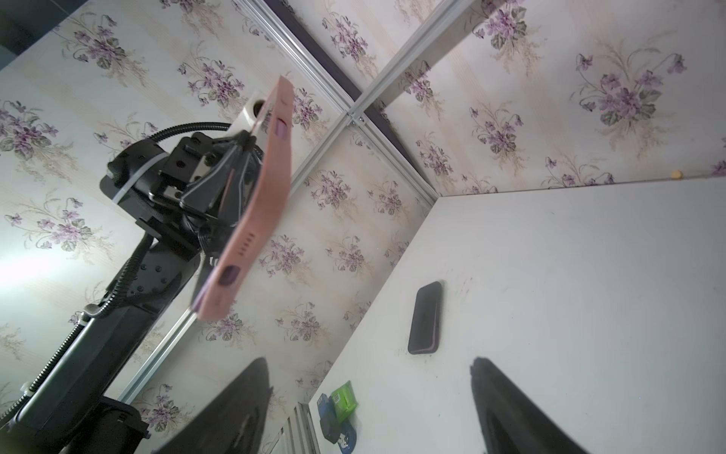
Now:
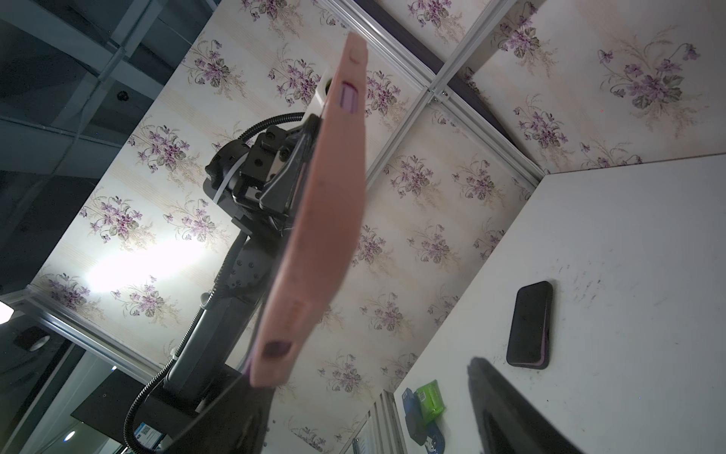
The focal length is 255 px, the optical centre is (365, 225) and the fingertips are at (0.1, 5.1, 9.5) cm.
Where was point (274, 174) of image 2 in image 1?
[199, 177]
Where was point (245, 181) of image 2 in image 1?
[165, 180]
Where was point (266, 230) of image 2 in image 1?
[175, 234]
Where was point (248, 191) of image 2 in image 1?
[167, 190]
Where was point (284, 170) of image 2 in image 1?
[211, 174]
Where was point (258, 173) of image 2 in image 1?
[180, 174]
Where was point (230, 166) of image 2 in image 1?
[139, 165]
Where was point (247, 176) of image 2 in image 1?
[168, 176]
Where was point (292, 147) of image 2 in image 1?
[219, 155]
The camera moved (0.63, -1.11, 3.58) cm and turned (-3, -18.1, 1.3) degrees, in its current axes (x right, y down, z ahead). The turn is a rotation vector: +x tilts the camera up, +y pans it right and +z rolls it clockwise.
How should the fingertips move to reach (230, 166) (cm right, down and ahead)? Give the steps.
In image 1: (139, 165)
Lens distortion: small
Without the rotation = (139, 165) rotated by (3, 18.1, -1.3) degrees = (252, 167)
Shift in x = 252 - 230 = 22 px
Pixels from centre = 252 - 365 = -113 px
Depth = (focal length · move right - pixels from centre · move ahead) / shift = (255 · 0.63 - (-113) · 3.58) / 22 = (160.65 - (-404.54)) / 22 = 565.19 / 22 = 25.7 cm
Right of the camera ≈ -13.6 cm
Down from the camera ≈ -5.6 cm
Offset = (right, down, depth) - fingertips = (-13.6, -5.6, 25.7) - (0.1, 5.1, 9.5) = (-13.7, -10.7, 16.2) cm
Would the fingertips close on that exact spot? no
